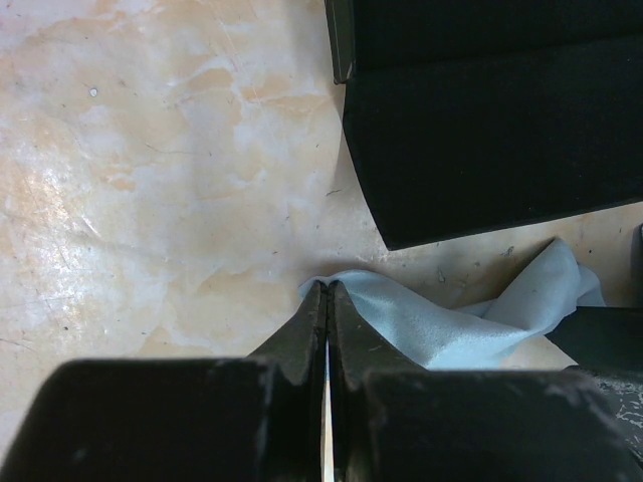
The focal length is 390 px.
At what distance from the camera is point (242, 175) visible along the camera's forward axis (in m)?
0.137

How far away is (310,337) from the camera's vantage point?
92 mm

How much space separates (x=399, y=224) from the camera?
120 mm

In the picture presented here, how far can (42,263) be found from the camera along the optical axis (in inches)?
5.16

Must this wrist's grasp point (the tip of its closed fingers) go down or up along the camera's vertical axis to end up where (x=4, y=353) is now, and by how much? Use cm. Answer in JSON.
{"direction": "down", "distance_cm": 2.0}

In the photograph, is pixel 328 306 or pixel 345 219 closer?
pixel 328 306

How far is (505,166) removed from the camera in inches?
5.21

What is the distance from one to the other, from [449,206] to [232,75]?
8.2 cm

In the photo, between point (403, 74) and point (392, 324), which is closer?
point (403, 74)

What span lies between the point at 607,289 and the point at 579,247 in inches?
1.14

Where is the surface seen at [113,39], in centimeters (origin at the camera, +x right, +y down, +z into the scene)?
(-6.6, -6.2, 11.9)

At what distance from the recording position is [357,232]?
15.0cm

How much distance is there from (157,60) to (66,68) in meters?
0.027

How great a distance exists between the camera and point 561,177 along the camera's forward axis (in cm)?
13.1

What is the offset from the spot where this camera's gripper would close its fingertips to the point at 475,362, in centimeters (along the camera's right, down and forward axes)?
(6.1, 3.1, 1.2)

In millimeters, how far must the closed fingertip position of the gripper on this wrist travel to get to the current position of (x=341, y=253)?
15

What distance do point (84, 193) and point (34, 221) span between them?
0.019 meters

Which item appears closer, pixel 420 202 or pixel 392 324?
pixel 420 202

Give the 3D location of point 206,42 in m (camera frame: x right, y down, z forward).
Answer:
(-0.038, -0.064, 0.124)

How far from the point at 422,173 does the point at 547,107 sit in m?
0.055

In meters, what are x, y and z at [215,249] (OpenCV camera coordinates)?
(-0.040, 0.003, 0.141)

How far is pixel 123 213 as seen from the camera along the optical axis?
0.434 ft

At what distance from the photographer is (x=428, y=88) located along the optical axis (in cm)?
13.1

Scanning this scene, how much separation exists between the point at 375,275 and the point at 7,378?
138 millimetres

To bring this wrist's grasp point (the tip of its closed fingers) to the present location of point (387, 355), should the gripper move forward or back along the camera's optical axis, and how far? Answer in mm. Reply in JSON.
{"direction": "back", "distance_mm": 68}
